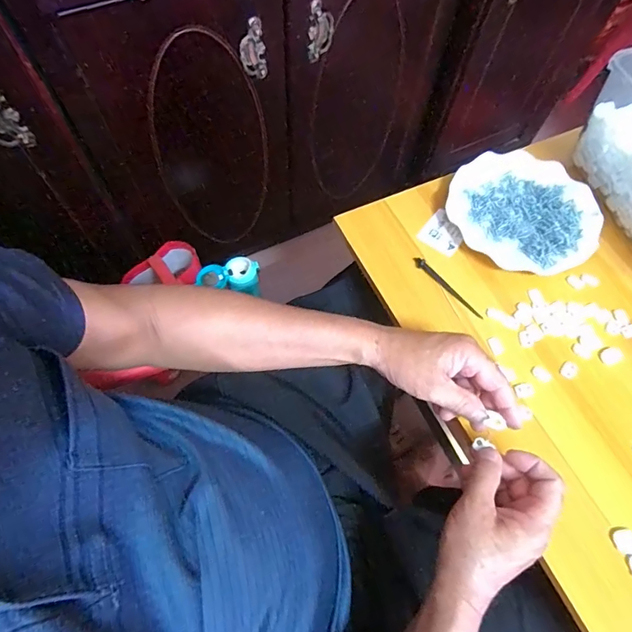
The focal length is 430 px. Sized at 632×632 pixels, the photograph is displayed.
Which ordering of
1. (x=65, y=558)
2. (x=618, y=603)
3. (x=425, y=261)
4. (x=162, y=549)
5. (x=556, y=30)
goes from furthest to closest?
(x=556, y=30)
(x=425, y=261)
(x=618, y=603)
(x=162, y=549)
(x=65, y=558)

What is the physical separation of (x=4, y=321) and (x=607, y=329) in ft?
1.87

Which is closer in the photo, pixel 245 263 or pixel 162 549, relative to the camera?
pixel 162 549

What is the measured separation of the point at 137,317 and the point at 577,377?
450mm

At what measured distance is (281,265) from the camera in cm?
108.3

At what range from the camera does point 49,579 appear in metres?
0.19

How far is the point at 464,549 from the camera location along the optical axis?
333 mm

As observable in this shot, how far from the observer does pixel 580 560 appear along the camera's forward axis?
396mm

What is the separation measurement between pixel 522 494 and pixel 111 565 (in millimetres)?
320

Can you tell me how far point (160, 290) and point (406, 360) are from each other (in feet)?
0.78

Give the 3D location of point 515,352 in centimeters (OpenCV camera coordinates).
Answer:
(22.1, 4.0, 47.5)

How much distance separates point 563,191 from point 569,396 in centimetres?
27.3

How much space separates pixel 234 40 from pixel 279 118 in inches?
7.34

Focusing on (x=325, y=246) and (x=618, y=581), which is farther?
(x=325, y=246)

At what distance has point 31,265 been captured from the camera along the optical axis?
0.30 meters

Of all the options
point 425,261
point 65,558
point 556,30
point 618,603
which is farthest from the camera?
point 556,30

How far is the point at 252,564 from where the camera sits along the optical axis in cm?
29.8

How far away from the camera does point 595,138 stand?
1.766ft

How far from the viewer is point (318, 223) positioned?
41.92 inches

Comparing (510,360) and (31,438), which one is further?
(510,360)

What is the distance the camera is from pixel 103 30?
522 mm

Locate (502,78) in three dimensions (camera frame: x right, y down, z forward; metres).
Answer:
(0.391, -0.497, 0.897)

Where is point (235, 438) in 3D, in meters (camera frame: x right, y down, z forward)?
(-0.068, 0.104, 0.363)
